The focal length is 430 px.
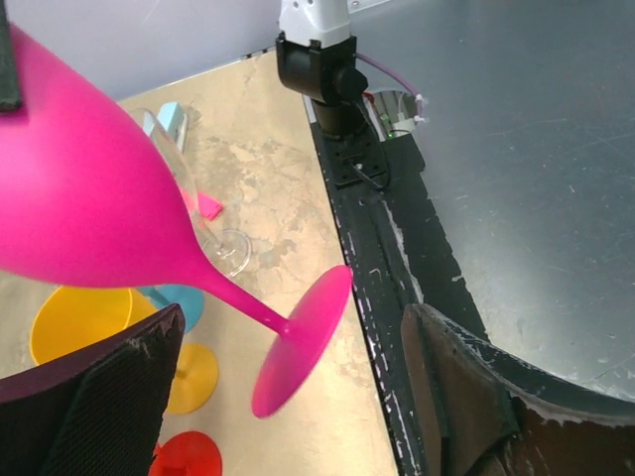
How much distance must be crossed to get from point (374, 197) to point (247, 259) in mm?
169

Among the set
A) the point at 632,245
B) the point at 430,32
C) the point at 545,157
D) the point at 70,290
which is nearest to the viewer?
the point at 70,290

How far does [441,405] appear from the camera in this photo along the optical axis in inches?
4.74

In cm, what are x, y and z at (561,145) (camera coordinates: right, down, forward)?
(28.1, -10.7, 48.5)

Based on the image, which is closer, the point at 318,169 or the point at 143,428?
the point at 143,428

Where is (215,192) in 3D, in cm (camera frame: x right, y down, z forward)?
(-13.8, -6.1, 58.2)

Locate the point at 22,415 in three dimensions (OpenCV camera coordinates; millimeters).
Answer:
(-48, 29, 69)

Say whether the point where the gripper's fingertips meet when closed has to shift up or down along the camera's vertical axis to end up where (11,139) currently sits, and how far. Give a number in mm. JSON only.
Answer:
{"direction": "up", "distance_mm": 57}

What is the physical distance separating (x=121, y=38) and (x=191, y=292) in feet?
1.58

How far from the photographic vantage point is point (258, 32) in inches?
29.53

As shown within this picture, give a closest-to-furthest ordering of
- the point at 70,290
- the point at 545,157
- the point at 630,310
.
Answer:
the point at 70,290 → the point at 630,310 → the point at 545,157

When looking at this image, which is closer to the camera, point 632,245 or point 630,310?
point 630,310

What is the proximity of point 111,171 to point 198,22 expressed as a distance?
0.67m

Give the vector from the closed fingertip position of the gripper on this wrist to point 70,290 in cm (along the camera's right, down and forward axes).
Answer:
(-19.3, 1.6, 19.6)

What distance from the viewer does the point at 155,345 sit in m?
0.12

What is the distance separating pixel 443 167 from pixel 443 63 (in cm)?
18.8

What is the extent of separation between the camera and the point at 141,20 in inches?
27.26

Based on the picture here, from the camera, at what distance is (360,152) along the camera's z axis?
1.776 feet

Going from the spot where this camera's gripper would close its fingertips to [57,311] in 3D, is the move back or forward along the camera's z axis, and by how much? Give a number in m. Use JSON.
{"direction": "forward", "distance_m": 0.192}

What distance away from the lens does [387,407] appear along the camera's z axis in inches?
15.33

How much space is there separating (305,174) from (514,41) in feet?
1.15

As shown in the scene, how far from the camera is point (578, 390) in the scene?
0.258 ft

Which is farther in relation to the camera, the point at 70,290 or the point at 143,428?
the point at 70,290

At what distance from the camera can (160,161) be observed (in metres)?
0.17

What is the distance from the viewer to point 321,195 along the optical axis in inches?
21.21

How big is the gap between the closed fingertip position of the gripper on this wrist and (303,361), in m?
0.02

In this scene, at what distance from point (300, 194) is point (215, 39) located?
385mm
